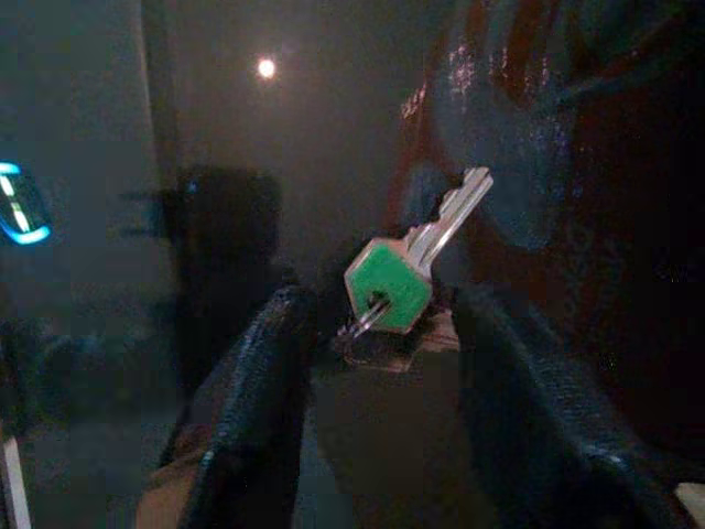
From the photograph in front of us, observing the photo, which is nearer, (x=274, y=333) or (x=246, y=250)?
(x=274, y=333)

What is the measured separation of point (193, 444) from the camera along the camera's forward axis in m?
0.061

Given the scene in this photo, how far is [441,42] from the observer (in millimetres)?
121

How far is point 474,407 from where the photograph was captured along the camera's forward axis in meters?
0.086

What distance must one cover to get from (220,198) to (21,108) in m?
0.046

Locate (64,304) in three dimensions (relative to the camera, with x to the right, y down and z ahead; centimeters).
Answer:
(-7.2, 1.1, 11.0)

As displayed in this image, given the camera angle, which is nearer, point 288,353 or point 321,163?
point 288,353

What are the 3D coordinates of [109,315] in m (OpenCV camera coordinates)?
(-0.062, 0.014, 0.113)

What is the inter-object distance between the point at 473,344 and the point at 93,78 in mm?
102

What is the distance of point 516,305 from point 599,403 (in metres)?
0.025

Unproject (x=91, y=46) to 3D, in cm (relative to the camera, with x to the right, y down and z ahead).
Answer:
(-5.8, -4.8, 9.9)

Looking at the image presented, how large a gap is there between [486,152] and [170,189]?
0.288ft

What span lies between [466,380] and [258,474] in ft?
0.158

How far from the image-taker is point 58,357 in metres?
0.112

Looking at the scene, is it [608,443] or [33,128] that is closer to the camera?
[608,443]

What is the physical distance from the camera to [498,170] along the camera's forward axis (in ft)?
0.435

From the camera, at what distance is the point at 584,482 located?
57 millimetres

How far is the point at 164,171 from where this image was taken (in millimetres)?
110

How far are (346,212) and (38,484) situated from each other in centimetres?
10.7

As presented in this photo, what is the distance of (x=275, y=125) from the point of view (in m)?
0.116

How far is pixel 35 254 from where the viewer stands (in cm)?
10.6
